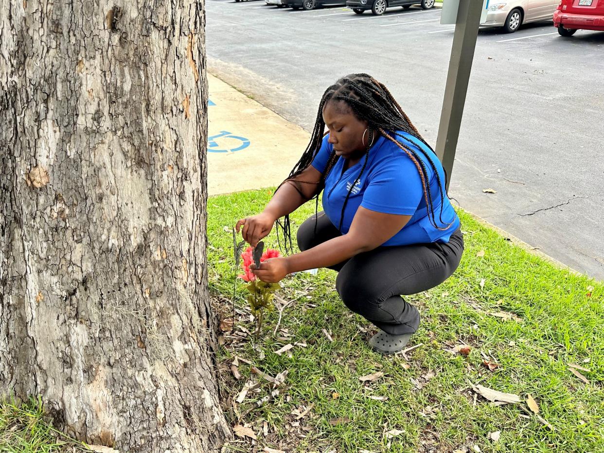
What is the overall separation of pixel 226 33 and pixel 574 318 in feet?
50.6

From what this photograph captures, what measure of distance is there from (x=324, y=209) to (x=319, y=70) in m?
7.98

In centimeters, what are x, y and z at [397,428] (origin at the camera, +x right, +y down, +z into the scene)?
(42, 89, 228)

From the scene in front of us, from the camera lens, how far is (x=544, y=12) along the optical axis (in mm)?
14328

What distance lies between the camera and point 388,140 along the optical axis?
7.77ft

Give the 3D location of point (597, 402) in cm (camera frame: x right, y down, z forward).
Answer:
(137, 82, 242)

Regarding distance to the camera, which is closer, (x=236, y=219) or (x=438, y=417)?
(x=438, y=417)

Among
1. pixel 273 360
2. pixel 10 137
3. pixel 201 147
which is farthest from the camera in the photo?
pixel 273 360

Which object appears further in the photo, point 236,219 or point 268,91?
point 268,91

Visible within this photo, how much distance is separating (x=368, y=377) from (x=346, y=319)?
1.57 ft

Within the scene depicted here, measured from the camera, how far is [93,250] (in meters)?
1.75

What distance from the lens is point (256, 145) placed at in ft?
19.7

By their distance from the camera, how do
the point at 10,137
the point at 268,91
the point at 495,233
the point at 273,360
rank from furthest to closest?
the point at 268,91
the point at 495,233
the point at 273,360
the point at 10,137

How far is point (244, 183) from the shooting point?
499cm

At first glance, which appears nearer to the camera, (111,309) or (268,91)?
(111,309)

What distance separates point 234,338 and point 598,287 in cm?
230

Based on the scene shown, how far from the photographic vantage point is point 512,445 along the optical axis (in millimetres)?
2211

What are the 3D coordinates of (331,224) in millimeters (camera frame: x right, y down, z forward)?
(173, -11, 3059)

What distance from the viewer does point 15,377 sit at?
194 centimetres

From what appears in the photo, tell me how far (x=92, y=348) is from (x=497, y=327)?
2130 mm

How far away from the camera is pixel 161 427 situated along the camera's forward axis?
2.00m

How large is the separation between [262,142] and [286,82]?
3596mm

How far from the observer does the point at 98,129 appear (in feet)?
5.26
